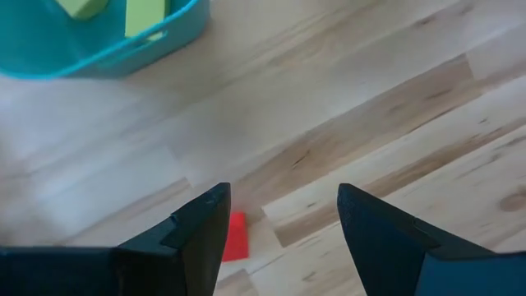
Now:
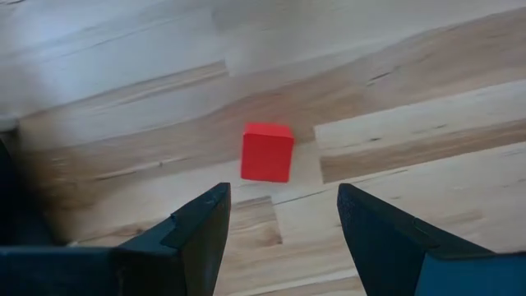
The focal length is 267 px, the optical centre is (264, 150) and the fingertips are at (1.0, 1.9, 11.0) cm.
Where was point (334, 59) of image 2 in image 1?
[263, 157]
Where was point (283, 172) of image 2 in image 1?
[244, 250]
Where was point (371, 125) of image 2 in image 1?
[305, 195]
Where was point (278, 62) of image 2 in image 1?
[223, 168]
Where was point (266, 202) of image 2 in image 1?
[243, 274]
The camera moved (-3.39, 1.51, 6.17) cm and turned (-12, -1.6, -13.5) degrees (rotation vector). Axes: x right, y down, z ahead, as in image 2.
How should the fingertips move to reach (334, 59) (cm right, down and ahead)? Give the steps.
In image 1: (263, 157)
Lens distortion: small
With the camera's turn undone = (263, 157) rotated by (12, 1.6, 13.5) degrees = (275, 101)
Disparity in x = 275 - 334 = -59 px
Pixels from centre = 275 - 264 = 11 px
Depth = (focal length * move right - pixels from centre * move ahead) / disparity = (267 * (-3.39) - 11 * 6.17) / (-59) = (-905.13 - 67.87) / (-59) = -973 / (-59) = 16.5 cm
Right of the camera = (x - centre x) * depth / focal length = (334 - 264) * 16.5 / 267 = 4.3 cm
Down from the camera = (y - centre y) * depth / focal length = (59 - 150) * 16.5 / 267 = -5.6 cm
From the fingertips = (right, down, depth) - fingertips = (4.3, -5.6, 16.5) - (1.0, 1.9, 11.0) = (3.3, -7.5, 5.5) cm
Is that point where the fingertips would close? no
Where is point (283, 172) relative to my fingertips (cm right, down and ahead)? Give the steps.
In image 1: (244, 250)
Lens distortion: small
With the camera's turn undone = (244, 250) rotated by (12, 1.6, 13.5) degrees = (237, 184)
Disparity in x = 237 - 283 = -46 px
Pixels from centre = 237 - 264 = -27 px
Depth = (focal length * move right - pixels from centre * move ahead) / disparity = (267 * (-3.39) - (-27) * 6.17) / (-46) = (-905.13 - (-166.59)) / (-46) = -738.54 / (-46) = 16.1 cm
Right of the camera = (x - centre x) * depth / focal length = (283 - 264) * 16.1 / 267 = 1.1 cm
Down from the camera = (y - centre y) * depth / focal length = (172 - 150) * 16.1 / 267 = 1.3 cm
From the fingertips = (right, down, depth) - fingertips = (1.1, 1.3, 16.1) - (1.0, 1.9, 11.0) = (0.1, -0.6, 5.1) cm
Is that point where the fingertips would close? no
